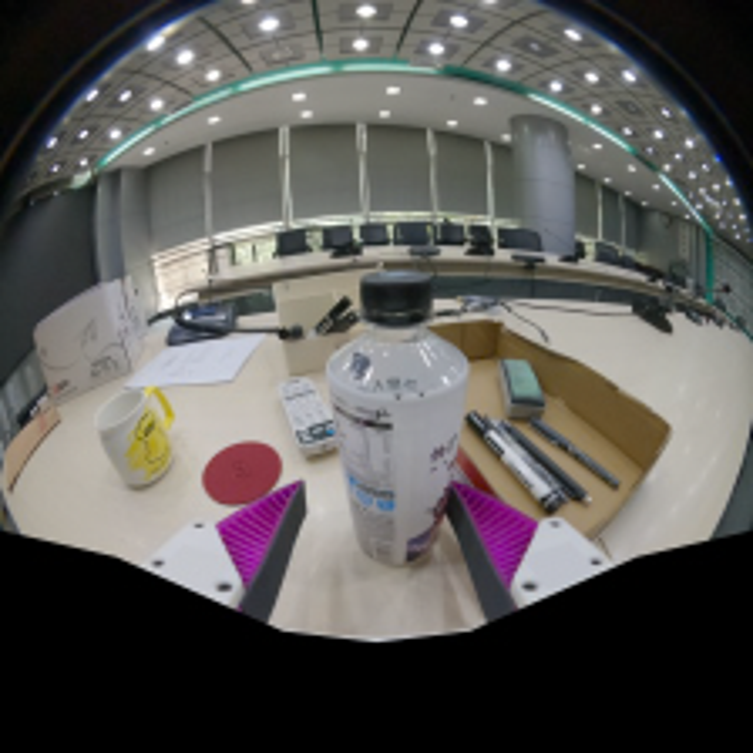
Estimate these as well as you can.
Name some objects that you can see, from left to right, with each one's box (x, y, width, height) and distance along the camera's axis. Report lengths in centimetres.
1. white paper sheet: [124, 336, 138, 51]; 50.9 cm
2. red round coaster: [202, 444, 80, 60]; 26.9 cm
3. beige box: [272, 269, 101, 107]; 49.5 cm
4. black monitor: [276, 229, 33, 26]; 417.6 cm
5. white remote control: [279, 376, 57, 81]; 30.3 cm
6. black monitor: [323, 225, 30, 24]; 439.4 cm
7. clear plastic bottle: [326, 272, 141, 293]; 11.2 cm
8. black monitor: [360, 222, 30, 23]; 454.2 cm
9. black monitor: [393, 222, 37, 23]; 435.6 cm
10. cardboard box tray: [430, 319, 239, 219]; 28.4 cm
11. black monitor: [434, 222, 30, 23]; 470.7 cm
12. black monitor: [467, 225, 27, 20]; 488.1 cm
13. green whiteboard eraser: [498, 360, 47, 57]; 30.8 cm
14. black monitor: [498, 229, 47, 23]; 290.3 cm
15. black monitor: [595, 242, 27, 24]; 289.5 cm

